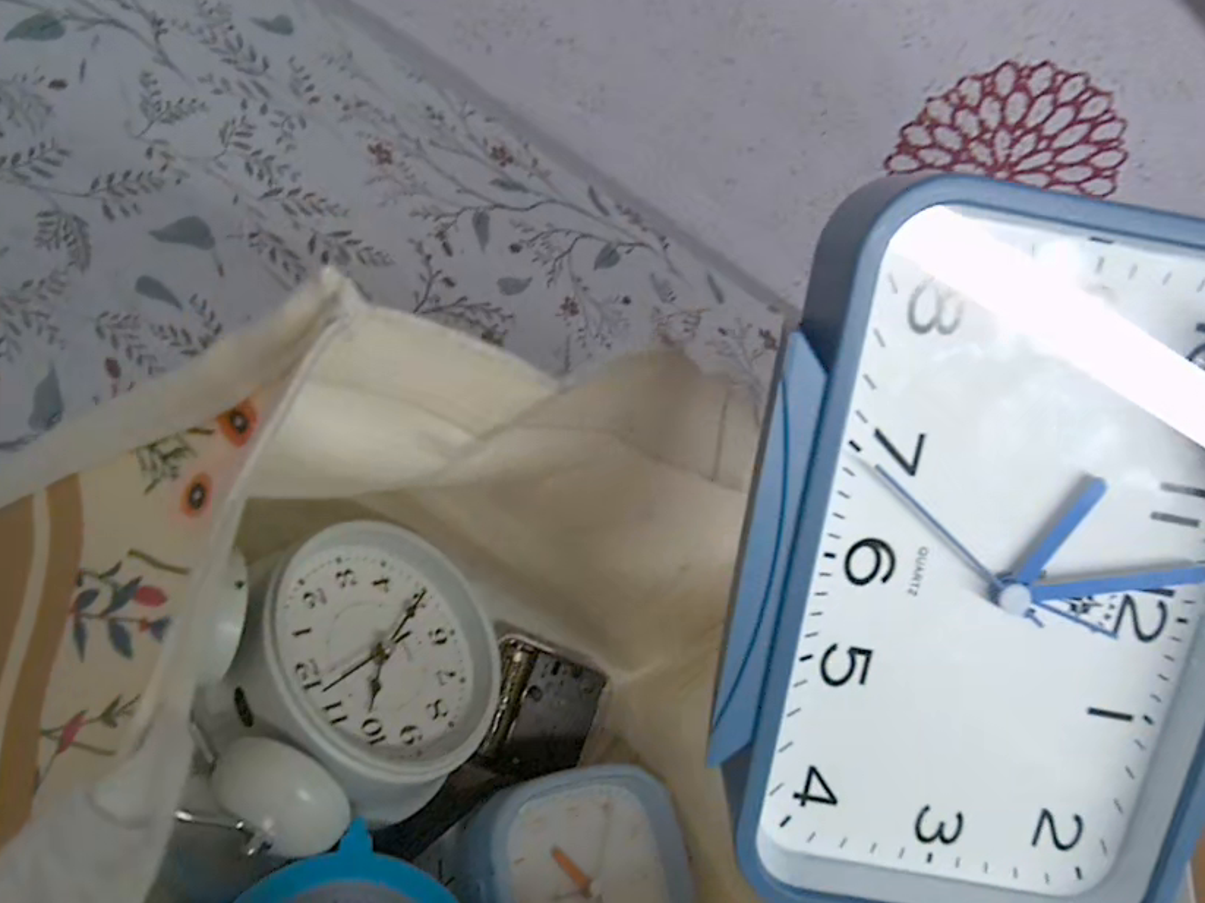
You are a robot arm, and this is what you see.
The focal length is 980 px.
Question: If you scanned the image starting at its right edge, which would you reach last, the slab-shaped blue clock near (1015, 561) or the white round clock near (362, 676)?
(a) the slab-shaped blue clock
(b) the white round clock
Answer: b

Question: If I put my fingers on the left side of the white round clock near (362, 676), from the camera's view, are they between the white round clock near (362, 676) and the slab-shaped blue clock near (1015, 561)?
(a) no
(b) yes
Answer: a

Question: Would the white round clock near (362, 676) need a longer hook than the slab-shaped blue clock near (1015, 561) to pull it in to the camera?
(a) no
(b) yes
Answer: b

